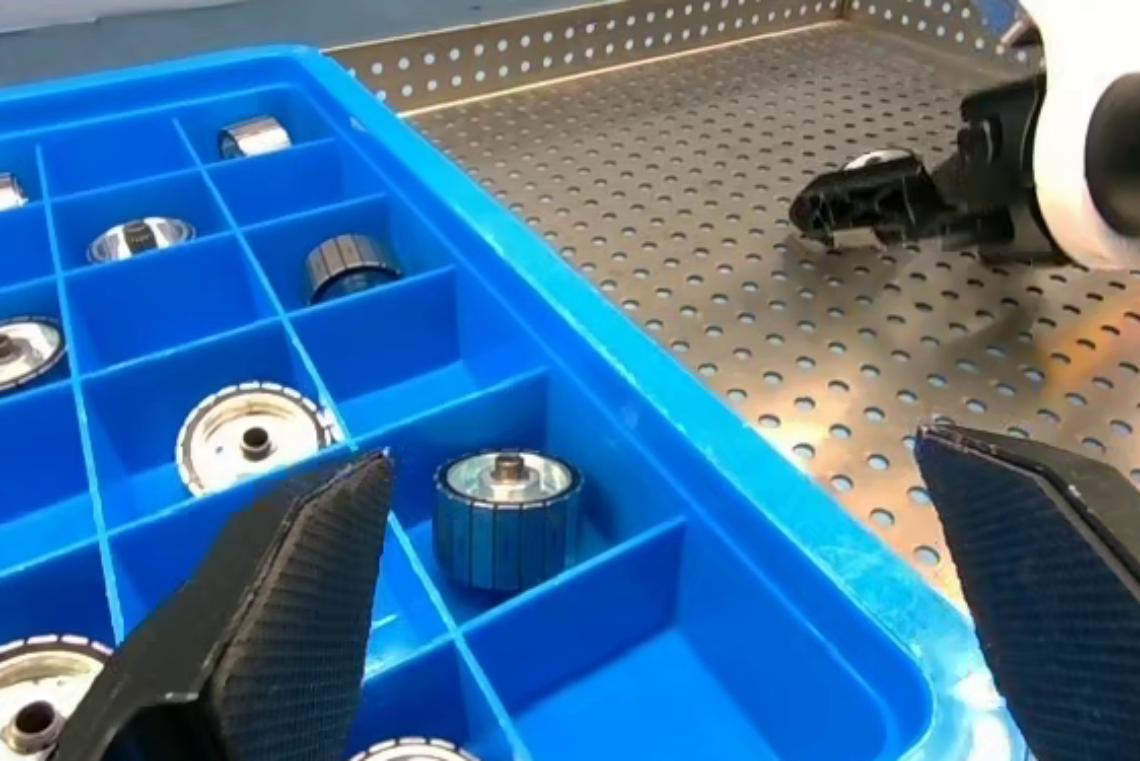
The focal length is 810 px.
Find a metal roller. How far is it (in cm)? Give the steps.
Pixel: (508, 516)
Opposite edges: (435, 521), (579, 521)
Span in the image = 579 - 435 = 144 px
True span ≈ 3.2 cm
Depth = focal length · true span / span in the image = 810 · 3.2 / 144 = 18.0 cm
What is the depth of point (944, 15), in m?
0.510
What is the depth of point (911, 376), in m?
0.271
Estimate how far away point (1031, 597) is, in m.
0.080
